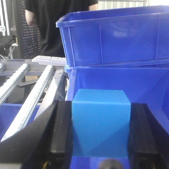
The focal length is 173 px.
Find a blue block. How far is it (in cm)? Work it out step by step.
Pixel: (100, 121)
Endpoints: (99, 157), (102, 89)
Span in pixels = √((102 - 99)² + (157 - 89)²) = 68 px
Real span ≈ 4.5 cm
Depth = focal length × real span / span in pixels = 173 × 4.5 / 68 = 11.4 cm
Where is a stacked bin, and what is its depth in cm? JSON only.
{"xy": [127, 35], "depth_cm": 58.0}
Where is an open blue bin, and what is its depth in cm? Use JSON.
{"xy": [121, 76], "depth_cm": 60.8}
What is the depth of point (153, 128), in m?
0.090
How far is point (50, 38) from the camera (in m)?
1.167
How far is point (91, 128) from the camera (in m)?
0.106
